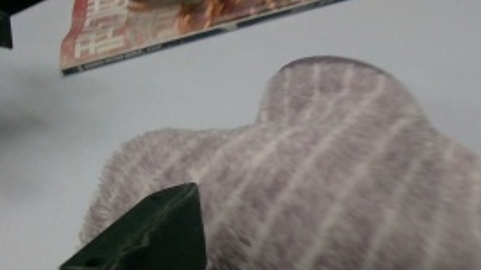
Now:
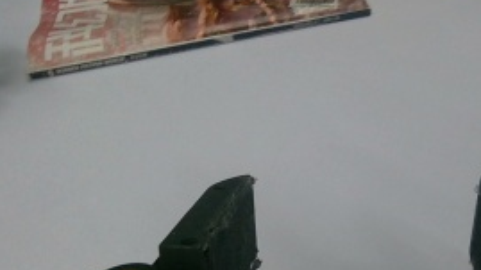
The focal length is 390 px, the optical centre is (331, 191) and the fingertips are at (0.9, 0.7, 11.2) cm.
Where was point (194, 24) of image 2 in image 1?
[201, 17]
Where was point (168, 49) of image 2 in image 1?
[180, 40]
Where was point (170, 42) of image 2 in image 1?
[181, 33]
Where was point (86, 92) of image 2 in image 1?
[109, 80]
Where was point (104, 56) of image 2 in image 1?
[124, 50]
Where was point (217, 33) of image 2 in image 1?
[222, 22]
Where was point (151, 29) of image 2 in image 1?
[164, 24]
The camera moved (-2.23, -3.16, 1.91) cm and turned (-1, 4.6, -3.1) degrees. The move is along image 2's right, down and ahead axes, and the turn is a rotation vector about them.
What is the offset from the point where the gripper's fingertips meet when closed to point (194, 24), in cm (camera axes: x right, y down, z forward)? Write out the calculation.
In image 1: (201, 17)
Lens distortion: small
Without the rotation = (201, 17) rotated by (1, -4.6, 3.1) degrees = (174, -5)
Parallax in y = -5 - 24 = -29 px
Pixels from centre = -5 - 191 = -196 px
Depth = (focal length × move down - pixels from centre × move ahead) / parallax = (390 × (-3.16) - (-196) × 1.91) / (-29) = (-1232.4 - (-374.36)) / (-29) = -858.04 / (-29) = 29.6 cm
Right of the camera ≈ -10.5 cm
Down from the camera ≈ -12.7 cm
Offset = (right, down, depth) - fingertips = (-10.5, -12.7, 29.6) - (0.9, 0.7, 11.2) = (-11.4, -13.4, 18.4) cm
Would closing now pinch that exact spot? no
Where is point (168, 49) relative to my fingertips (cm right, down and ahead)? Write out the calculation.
In image 1: (180, 40)
Lens distortion: small
Without the rotation = (180, 40) rotated by (1, -4.6, 3.1) degrees = (151, 18)
Parallax in y = 18 - 49 = -31 px
Pixels from centre = 18 - 191 = -173 px
Depth = (focal length × move down - pixels from centre × move ahead) / parallax = (390 × (-3.16) - (-173) × 1.91) / (-31) = (-1232.4 - (-330.43)) / (-31) = -901.97 / (-31) = 29.1 cm
Right of the camera = (x - centre x) × depth / focal length = (168 - 331) × 29.1 / 390 = -12.2 cm
Down from the camera = (y - centre y) × depth / focal length = (49 - 191) × 29.1 / 390 = -10.6 cm
Offset = (right, down, depth) - fingertips = (-12.2, -10.6, 29.1) - (0.9, 0.7, 11.2) = (-13.1, -11.3, 17.9) cm
Would closing now pinch that exact spot? no
